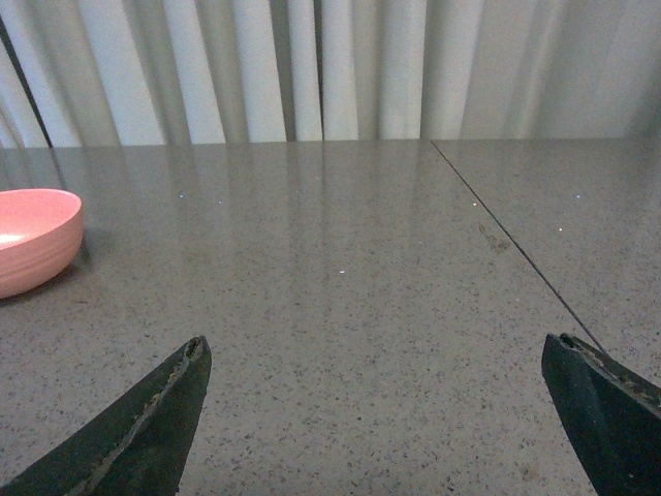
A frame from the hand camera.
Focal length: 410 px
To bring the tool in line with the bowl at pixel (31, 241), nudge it left.
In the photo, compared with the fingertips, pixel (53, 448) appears lower.
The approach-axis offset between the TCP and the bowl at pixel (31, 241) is 17.8 cm.
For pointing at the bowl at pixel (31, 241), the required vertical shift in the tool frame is down.
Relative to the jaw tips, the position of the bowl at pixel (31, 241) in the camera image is higher.
